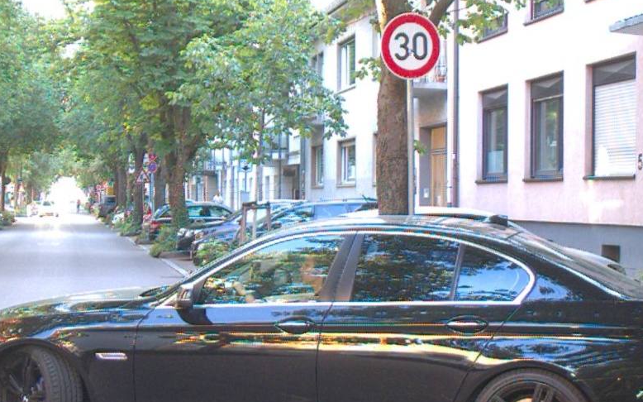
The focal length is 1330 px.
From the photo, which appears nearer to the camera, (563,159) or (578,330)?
(578,330)

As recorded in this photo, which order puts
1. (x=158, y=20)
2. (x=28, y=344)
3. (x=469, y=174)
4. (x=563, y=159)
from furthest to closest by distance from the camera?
1. (x=158, y=20)
2. (x=469, y=174)
3. (x=563, y=159)
4. (x=28, y=344)

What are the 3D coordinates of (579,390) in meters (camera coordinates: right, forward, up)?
(1.38, 7.24, -0.97)

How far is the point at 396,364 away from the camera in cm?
739

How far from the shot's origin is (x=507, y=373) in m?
7.67

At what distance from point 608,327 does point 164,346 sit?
2.52m

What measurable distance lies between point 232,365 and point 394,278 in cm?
117

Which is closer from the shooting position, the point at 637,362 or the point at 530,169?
the point at 637,362

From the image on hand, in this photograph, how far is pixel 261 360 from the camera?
7560 mm

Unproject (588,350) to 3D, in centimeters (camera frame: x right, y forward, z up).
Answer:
(145, 735, -78)

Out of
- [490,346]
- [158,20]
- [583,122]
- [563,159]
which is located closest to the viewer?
[490,346]

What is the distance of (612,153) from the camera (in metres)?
23.5

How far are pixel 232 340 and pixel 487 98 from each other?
23112mm

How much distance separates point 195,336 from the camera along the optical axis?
7.70 meters

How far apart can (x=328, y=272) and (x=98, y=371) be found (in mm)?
1484

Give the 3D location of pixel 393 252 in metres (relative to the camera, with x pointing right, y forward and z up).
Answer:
(0.48, 8.98, -0.33)

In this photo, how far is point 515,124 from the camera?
2794cm

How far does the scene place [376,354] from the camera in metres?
7.50

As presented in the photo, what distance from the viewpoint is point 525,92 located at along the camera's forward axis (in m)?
27.3

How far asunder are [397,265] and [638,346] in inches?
70.9

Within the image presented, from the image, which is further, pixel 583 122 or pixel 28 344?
pixel 583 122

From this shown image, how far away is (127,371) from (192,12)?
28298 millimetres

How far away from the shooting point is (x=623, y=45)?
22553mm
